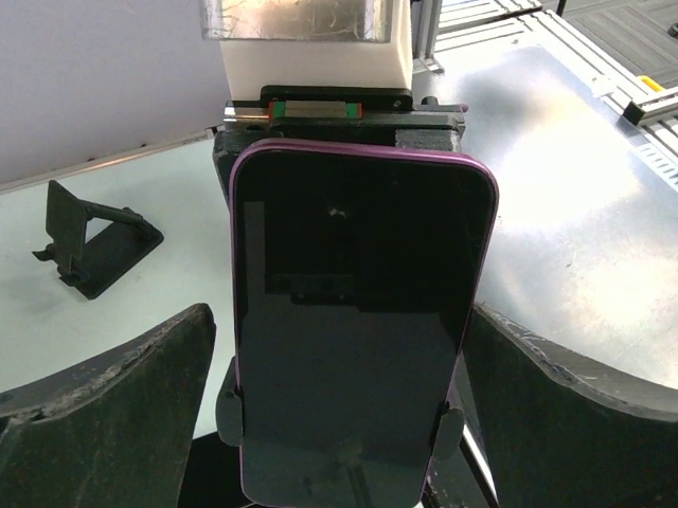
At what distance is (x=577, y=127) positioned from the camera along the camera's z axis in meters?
0.679

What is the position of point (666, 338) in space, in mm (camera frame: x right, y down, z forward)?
(349, 90, 480)

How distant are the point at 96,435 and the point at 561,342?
1.623 feet

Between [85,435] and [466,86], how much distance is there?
0.775 metres

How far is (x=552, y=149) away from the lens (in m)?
0.653

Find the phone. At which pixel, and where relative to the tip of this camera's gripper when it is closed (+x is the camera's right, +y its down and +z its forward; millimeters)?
(358, 350), offset (8, 12, -9)

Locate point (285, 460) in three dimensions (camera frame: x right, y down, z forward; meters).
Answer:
(-0.019, 0.074, 0.163)

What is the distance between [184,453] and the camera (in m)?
0.122

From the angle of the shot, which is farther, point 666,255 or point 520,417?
point 666,255

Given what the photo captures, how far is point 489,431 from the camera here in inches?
4.67

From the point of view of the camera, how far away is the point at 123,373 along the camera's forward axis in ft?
0.292

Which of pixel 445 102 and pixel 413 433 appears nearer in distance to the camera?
pixel 413 433

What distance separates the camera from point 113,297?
1.730 ft

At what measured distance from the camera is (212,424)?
44.2cm

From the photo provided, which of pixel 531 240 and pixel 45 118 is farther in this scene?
pixel 45 118

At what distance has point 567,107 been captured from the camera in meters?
0.706

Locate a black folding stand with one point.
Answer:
(92,247)

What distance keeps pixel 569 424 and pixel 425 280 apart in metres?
0.058
